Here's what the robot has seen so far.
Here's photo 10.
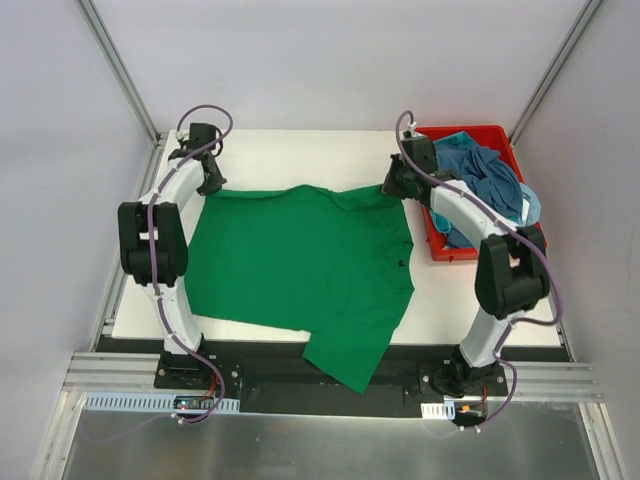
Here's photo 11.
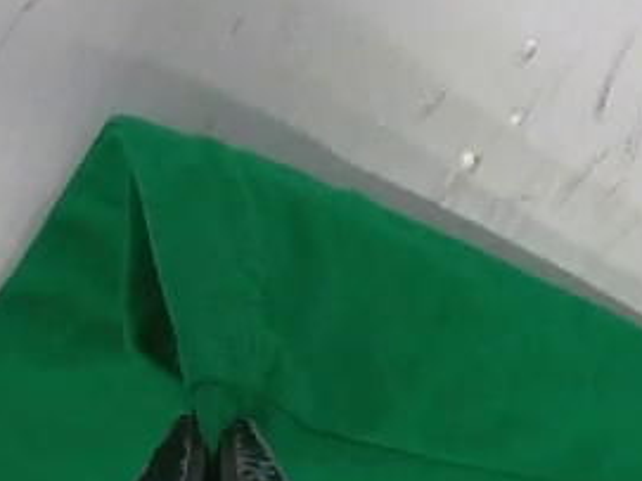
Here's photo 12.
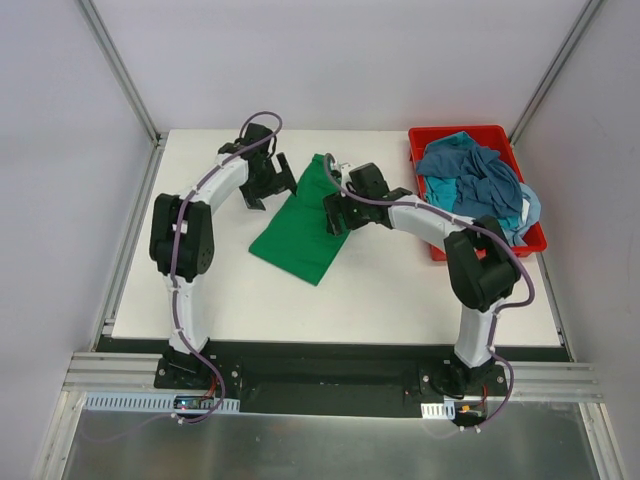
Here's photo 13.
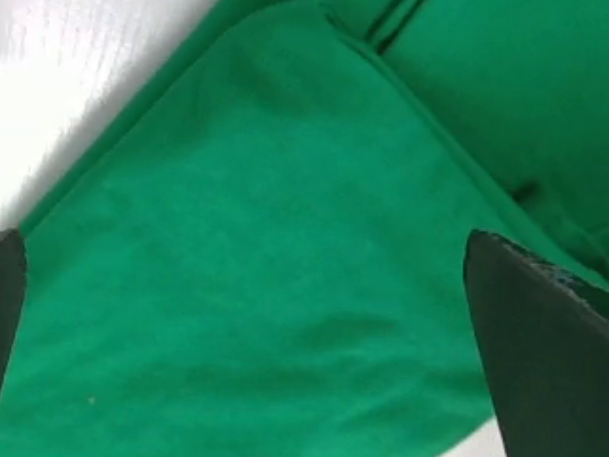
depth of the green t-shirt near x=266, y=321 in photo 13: 24.9 cm
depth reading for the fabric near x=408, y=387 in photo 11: 21.6 cm
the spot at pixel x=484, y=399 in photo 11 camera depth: 21.9 cm
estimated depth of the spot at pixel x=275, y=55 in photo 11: 20.4 cm
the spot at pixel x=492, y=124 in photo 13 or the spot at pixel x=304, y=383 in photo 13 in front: the spot at pixel x=492, y=124 in photo 13
